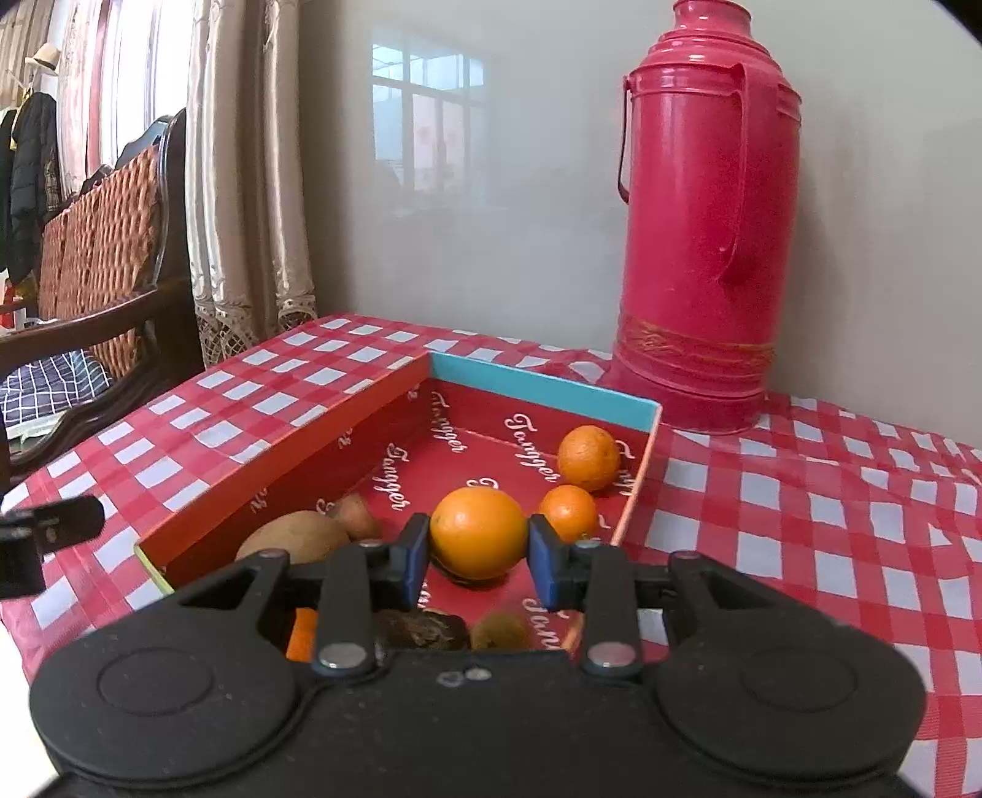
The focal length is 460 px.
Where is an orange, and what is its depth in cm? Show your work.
Position in the image: (479, 527)
Endpoints: (478, 486), (478, 580)
Size in the image = 580 - 486 = 94 px
Actual size ~ 2.7 cm
Depth = focal length * actual size / size in the image = 460 * 2.7 / 94 = 13.2 cm
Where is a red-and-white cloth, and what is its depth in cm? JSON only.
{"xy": [854, 514], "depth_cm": 23.9}
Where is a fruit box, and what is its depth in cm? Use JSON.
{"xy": [445, 422], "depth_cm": 34.7}
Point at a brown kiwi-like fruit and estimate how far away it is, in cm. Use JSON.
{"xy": [305, 533], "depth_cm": 18.1}
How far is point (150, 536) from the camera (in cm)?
15.4
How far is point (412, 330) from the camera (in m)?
0.546
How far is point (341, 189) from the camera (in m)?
0.593
